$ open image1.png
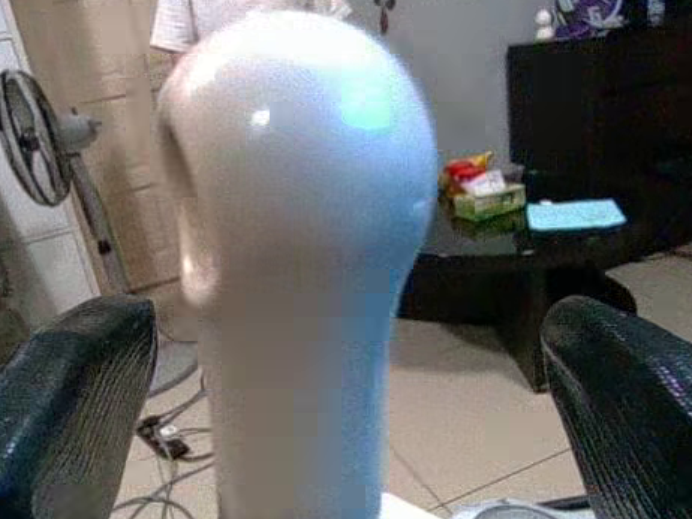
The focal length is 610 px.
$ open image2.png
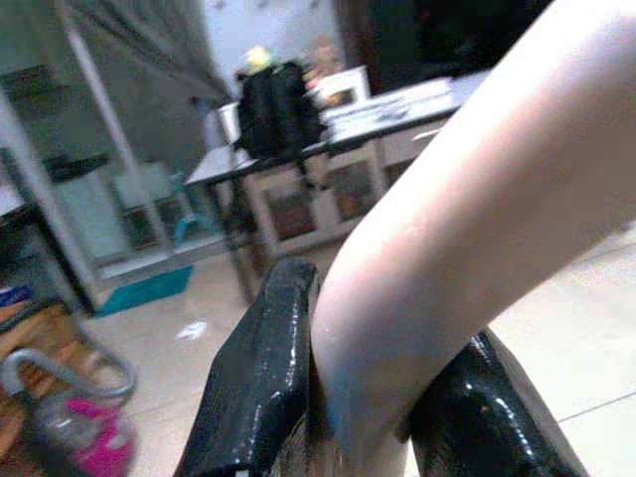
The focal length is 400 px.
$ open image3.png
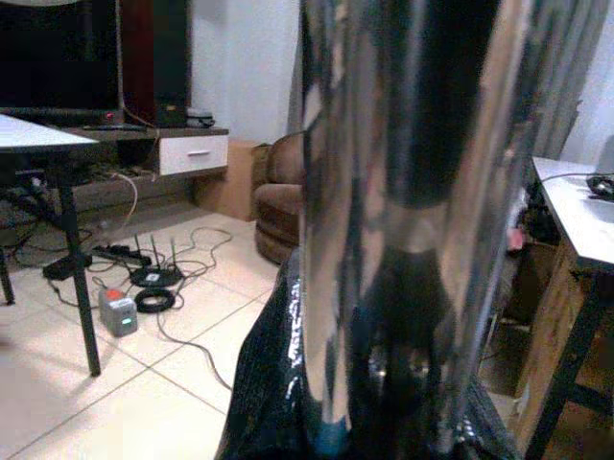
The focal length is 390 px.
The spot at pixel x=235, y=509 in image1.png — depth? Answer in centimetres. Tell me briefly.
Close to 8.6 centimetres.
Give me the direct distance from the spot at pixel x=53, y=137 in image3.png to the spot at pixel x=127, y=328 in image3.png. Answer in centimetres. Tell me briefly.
Around 71.0 centimetres, point to point.
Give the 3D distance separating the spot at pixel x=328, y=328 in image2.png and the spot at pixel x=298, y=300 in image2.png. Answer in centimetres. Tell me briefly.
0.7 centimetres or so.
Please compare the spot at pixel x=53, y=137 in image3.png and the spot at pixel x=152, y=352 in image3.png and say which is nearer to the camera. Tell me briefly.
The spot at pixel x=53, y=137 in image3.png is the nearer one.
